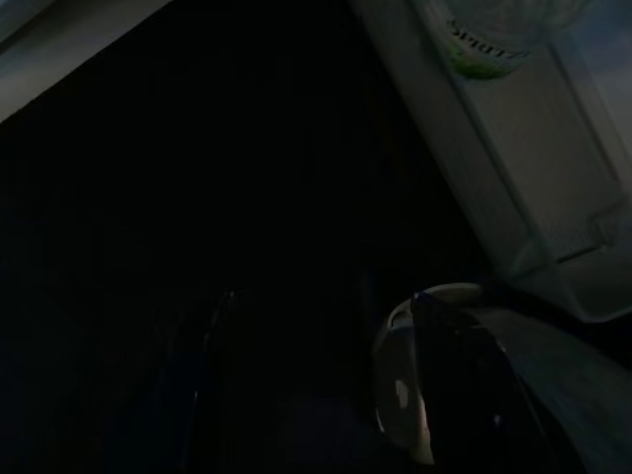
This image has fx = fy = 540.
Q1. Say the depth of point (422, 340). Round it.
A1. approximately 4 inches

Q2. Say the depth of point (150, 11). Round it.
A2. approximately 20 inches

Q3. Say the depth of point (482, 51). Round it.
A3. approximately 10 inches

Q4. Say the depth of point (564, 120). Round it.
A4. approximately 15 inches

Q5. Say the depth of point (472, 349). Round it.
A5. approximately 3 inches

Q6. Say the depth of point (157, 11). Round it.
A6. approximately 20 inches

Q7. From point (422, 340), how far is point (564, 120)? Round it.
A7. approximately 12 inches

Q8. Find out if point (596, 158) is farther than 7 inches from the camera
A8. yes

